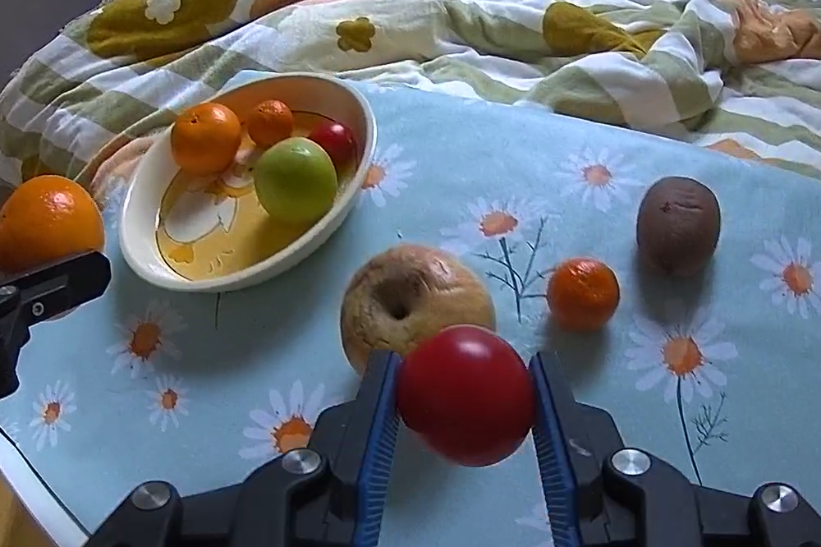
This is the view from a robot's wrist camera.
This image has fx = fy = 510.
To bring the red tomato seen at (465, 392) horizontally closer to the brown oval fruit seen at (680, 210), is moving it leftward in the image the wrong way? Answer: Yes
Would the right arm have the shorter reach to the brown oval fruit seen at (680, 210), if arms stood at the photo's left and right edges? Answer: Yes
